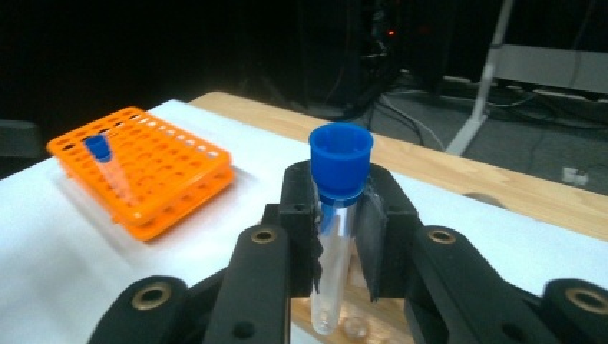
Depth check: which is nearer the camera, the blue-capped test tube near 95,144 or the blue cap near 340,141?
the blue cap
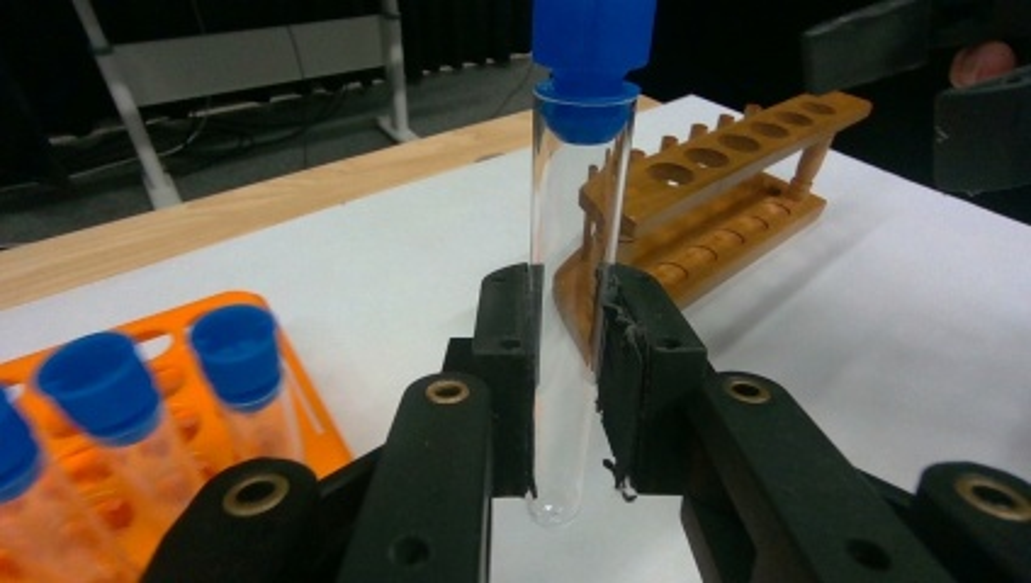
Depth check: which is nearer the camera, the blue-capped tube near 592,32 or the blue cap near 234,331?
the blue-capped tube
